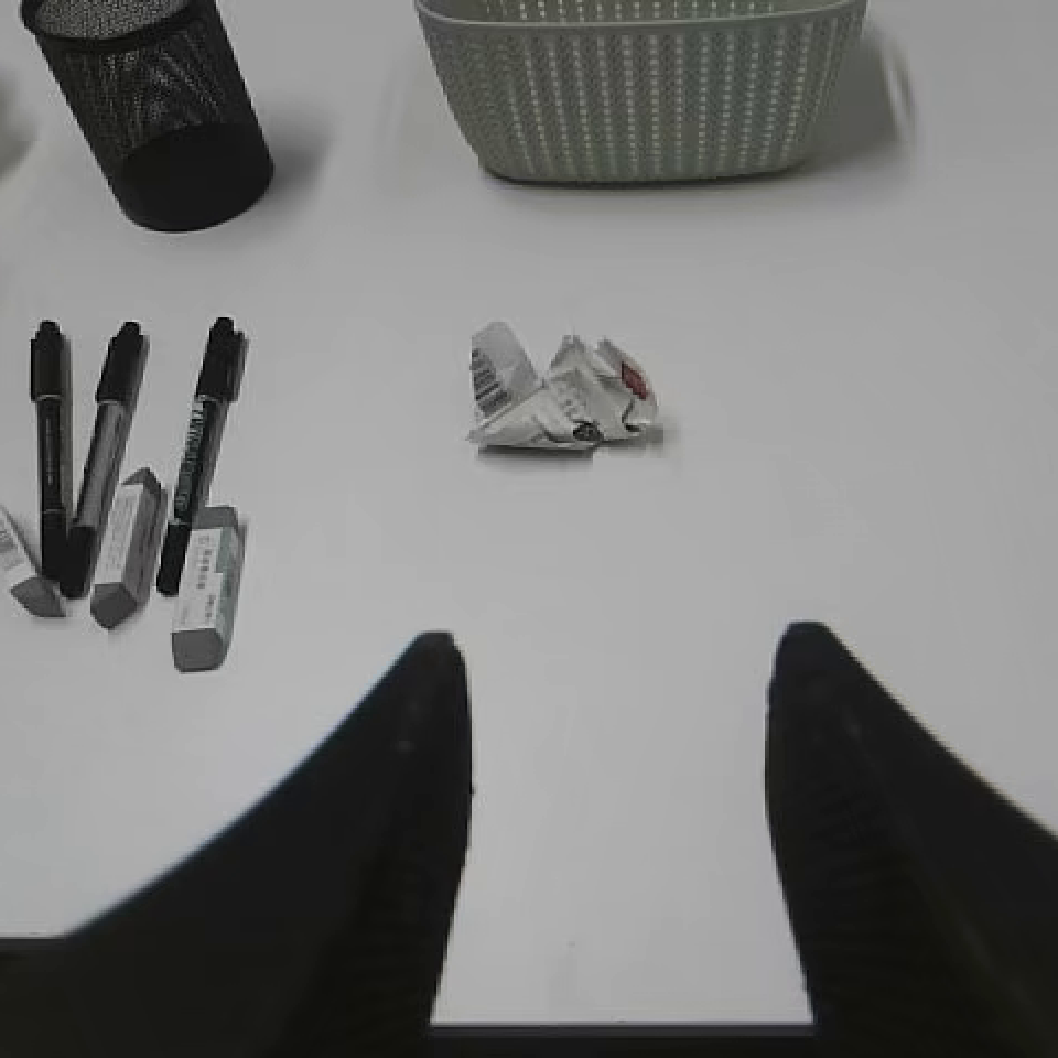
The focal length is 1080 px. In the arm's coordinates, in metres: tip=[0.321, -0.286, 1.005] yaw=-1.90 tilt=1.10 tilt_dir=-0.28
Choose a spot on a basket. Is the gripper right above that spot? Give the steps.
Basket: at (640, 91)
Where the gripper would land: below the picture
Gap right in the picture ≈ 0.001 m
Gap up in the picture ≈ 0.364 m
Picture right, in the arm's axes = (cos(yaw), sin(yaw)) = (cos(-1.90), sin(-1.90)) = (-0.323, -0.946)
Picture up, in the arm's axes = (-sin(yaw), cos(yaw)) = (0.946, -0.323)
Move = gap right × picture right + gap up × picture up = 0.001 × (-0.323, -0.946) + 0.364 × (0.946, -0.323) = (0.344, -0.119) m
Target = tip + move = (0.321, -0.286) + (0.344, -0.119) = (0.665, -0.405) m
Length of the move = √(0.344² + (-0.119)²) = 0.364 m
Lined up (within 0.02 m)? 0.364 ≥ 0.02, so no
